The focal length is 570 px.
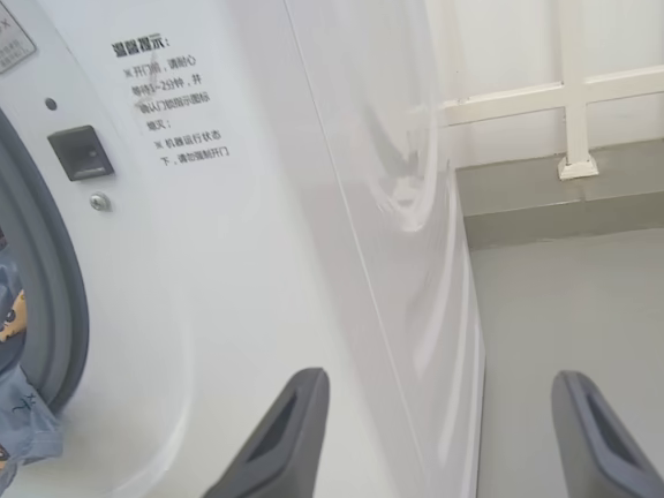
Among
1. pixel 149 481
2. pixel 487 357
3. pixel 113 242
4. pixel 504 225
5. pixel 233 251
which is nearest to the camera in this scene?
pixel 233 251

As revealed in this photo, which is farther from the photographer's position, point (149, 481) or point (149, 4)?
point (149, 481)

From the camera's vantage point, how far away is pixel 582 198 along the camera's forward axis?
91.0 centimetres

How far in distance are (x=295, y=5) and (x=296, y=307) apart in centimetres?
12.7

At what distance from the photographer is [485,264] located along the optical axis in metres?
0.931

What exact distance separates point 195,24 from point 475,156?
0.908 metres

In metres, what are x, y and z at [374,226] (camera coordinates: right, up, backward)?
(0.023, 0.012, -0.313)

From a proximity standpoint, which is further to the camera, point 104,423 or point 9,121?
point 104,423

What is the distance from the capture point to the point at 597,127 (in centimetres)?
102.7

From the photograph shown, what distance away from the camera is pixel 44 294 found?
30.8cm

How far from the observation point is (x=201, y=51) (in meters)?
0.208

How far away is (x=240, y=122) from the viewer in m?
0.216

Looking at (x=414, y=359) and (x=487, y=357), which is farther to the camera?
(x=487, y=357)

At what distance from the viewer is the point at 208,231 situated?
0.243 meters

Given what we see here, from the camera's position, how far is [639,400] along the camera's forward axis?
59.1cm

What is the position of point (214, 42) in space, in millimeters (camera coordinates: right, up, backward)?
(-39, 70, -204)

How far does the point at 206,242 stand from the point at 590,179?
2.895 feet

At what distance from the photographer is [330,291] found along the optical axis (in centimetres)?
24.9

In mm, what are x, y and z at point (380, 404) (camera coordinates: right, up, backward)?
(25, -82, -291)

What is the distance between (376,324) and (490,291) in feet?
1.982

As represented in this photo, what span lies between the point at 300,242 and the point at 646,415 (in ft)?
1.727

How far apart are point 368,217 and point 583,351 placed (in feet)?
1.679

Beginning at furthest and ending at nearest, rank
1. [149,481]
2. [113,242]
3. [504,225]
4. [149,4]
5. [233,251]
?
[504,225] > [149,481] > [113,242] > [233,251] > [149,4]
